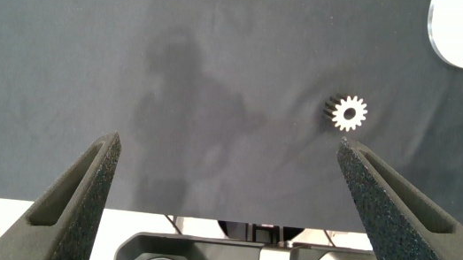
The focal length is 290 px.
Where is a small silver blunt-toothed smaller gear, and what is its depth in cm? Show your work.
Location: (345, 111)
Edges: (324, 111), (364, 115)
Span in pixels = √((364 - 324)² + (115 - 111)²) = 40 px
Actual span ≈ 4.6 cm
Distance from the camera = focal length × actual span / span in pixels = 290 × 4.6 / 40 = 33.4 cm
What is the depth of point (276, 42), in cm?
32.7
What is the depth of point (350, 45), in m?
0.332
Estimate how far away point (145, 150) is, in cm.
36.3
